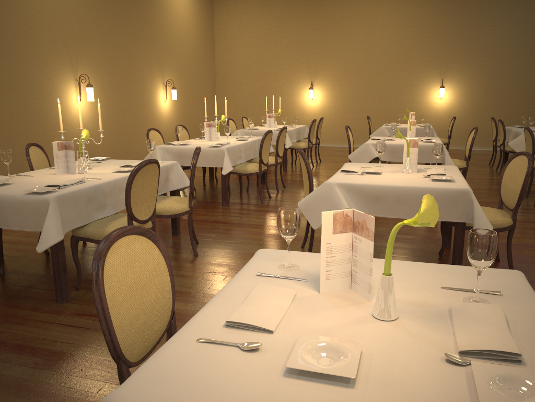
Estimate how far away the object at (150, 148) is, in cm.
450.0
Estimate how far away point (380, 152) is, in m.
4.132
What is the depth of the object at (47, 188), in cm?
327.2
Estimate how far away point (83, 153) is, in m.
3.868
